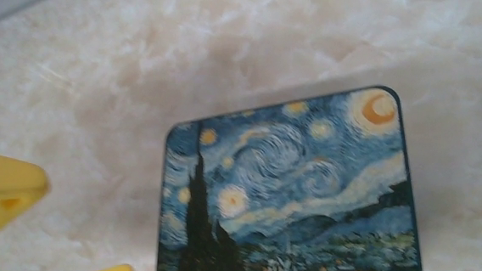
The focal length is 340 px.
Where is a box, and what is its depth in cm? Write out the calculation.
Location: (290, 198)
Opposite edges: (160, 201), (411, 190)
Span in pixels = sqrt((411 - 160)^2 + (201 - 190)^2) = 251 px
Actual span ≈ 17.2 cm
Depth = focal length * actual span / span in pixels = 340 * 17.2 / 251 = 23.3 cm
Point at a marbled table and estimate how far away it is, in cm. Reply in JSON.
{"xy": [316, 32], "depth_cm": 32.9}
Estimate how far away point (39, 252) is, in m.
0.394
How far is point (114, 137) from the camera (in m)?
0.397
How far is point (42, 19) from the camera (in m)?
0.530
